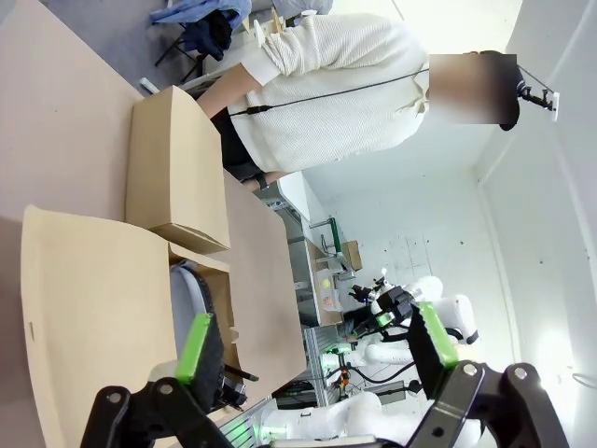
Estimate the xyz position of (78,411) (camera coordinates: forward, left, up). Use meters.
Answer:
(0.211, 0.183, -0.152)

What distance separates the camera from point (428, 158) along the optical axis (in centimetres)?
354.1

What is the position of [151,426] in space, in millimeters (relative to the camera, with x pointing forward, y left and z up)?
(84, 45, -60)

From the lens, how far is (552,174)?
7.394 feet

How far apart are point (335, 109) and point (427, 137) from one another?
110.68 inches

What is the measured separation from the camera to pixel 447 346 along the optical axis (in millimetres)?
107

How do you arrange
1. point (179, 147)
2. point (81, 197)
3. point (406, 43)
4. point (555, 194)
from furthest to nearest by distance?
point (555, 194) > point (406, 43) > point (179, 147) > point (81, 197)

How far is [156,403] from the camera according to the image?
0.280 feet

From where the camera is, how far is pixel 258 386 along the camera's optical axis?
0.759 metres

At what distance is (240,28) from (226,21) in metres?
0.565

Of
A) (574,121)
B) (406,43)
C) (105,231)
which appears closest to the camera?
(105,231)

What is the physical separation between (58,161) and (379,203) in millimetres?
3821

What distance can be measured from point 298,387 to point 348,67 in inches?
90.69

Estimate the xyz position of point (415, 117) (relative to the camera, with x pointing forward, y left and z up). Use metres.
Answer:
(0.850, -0.319, 0.304)

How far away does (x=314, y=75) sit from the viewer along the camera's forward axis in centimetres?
77.8

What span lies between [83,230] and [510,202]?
3681 millimetres

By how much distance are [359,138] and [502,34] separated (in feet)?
8.347

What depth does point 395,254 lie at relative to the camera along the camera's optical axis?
368.7cm

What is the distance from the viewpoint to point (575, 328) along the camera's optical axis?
6.569 ft

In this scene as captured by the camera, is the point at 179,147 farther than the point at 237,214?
No

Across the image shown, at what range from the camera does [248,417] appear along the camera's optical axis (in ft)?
3.084

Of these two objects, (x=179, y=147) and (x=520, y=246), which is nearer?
(x=179, y=147)

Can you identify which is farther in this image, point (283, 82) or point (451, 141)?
point (451, 141)
